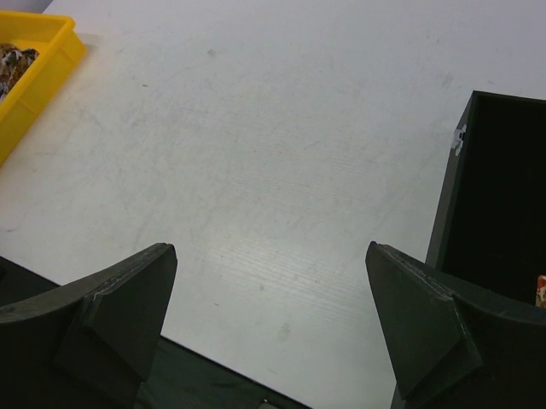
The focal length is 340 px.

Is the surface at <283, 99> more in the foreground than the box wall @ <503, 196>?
No.
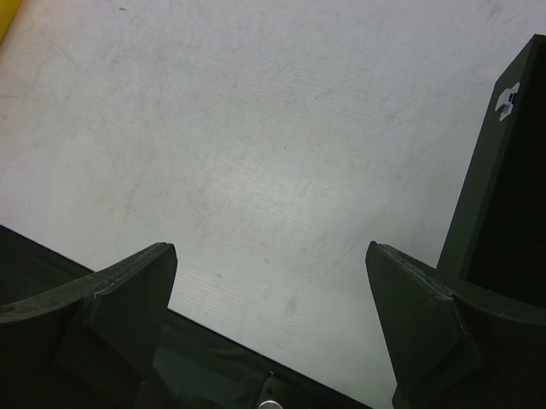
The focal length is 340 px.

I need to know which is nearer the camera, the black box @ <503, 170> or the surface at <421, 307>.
surface at <421, 307>
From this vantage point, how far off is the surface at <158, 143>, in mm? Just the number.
423
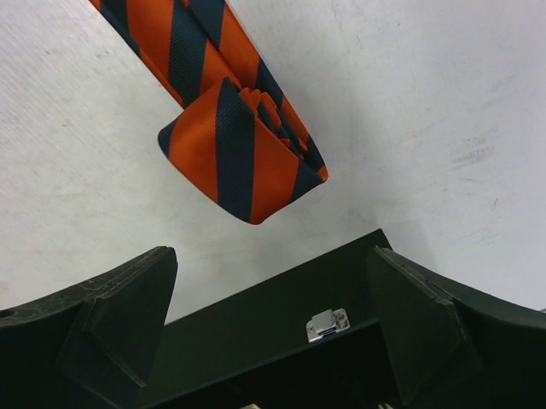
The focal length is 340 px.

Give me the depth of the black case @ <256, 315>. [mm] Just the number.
279
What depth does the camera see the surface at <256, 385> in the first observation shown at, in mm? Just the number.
352
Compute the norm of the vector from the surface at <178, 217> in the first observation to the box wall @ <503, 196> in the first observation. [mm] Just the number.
378
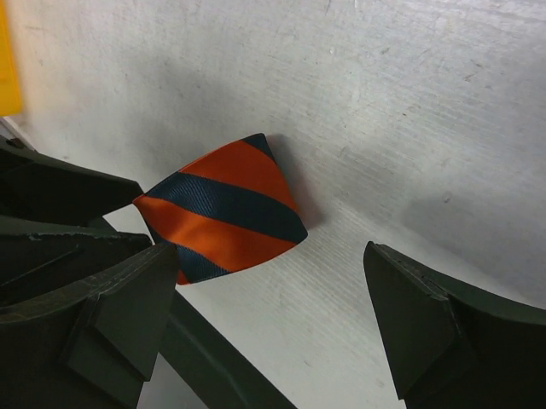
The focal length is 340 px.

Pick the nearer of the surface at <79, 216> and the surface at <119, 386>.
surface at <119, 386>
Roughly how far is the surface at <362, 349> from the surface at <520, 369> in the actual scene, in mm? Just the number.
170
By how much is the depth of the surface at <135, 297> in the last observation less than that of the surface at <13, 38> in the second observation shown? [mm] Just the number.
404
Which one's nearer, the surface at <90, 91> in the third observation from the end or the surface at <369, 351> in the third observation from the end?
surface at <369, 351> in the third observation from the end
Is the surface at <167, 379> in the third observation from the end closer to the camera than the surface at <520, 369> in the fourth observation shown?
No.
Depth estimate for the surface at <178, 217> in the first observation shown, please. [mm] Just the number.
456
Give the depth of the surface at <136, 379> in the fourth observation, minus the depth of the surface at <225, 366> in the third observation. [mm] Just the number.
-152
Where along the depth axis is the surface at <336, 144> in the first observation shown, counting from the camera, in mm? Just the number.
454
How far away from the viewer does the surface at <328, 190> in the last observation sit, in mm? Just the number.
189
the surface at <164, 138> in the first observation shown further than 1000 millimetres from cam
No.
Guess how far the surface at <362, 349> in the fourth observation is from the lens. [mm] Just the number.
212
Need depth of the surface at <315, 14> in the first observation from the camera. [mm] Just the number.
568
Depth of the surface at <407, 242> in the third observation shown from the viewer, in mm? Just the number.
288
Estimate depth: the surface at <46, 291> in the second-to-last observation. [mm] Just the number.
299
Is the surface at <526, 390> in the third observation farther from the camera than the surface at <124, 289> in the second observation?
No.
